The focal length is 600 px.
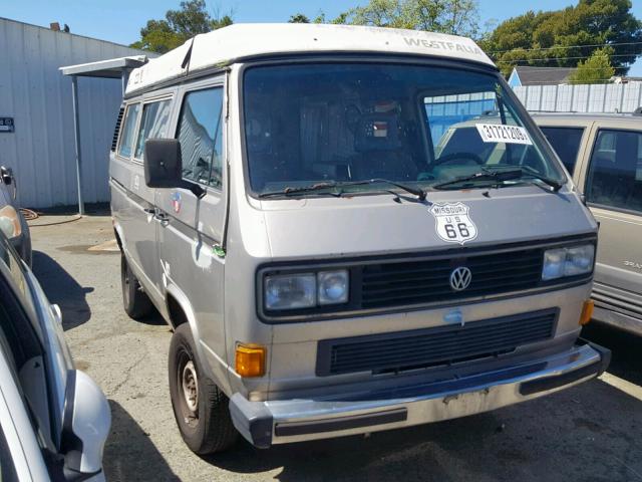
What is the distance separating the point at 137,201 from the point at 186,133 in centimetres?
122

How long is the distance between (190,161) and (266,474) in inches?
76.5

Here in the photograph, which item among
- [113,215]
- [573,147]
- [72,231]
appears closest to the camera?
[573,147]

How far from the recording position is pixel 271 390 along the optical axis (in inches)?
111

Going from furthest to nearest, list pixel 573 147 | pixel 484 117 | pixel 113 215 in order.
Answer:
pixel 113 215, pixel 573 147, pixel 484 117

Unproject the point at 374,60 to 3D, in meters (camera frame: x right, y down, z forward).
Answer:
(0.31, -1.03, 3.44)

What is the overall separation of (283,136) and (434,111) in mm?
1214

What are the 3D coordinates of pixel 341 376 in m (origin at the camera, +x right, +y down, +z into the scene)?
(0.10, 0.65, 2.88)

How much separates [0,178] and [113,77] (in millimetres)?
7400

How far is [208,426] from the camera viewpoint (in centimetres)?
336

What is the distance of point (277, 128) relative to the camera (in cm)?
318

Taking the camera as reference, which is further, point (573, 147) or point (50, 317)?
point (573, 147)

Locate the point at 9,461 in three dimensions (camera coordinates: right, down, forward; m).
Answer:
(-0.79, 0.56, 1.53)

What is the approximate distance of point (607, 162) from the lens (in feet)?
16.8

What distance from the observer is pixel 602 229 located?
16.4 ft

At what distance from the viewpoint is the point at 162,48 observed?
4169 centimetres

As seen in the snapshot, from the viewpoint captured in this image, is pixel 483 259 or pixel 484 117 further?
pixel 484 117

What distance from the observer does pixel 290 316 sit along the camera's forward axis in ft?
8.95

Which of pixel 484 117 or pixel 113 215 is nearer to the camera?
pixel 484 117

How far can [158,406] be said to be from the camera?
429 centimetres

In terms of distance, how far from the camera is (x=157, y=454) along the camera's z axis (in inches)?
145

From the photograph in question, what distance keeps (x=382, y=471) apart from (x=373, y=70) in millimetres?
2318

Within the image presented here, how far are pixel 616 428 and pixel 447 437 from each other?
3.94 ft
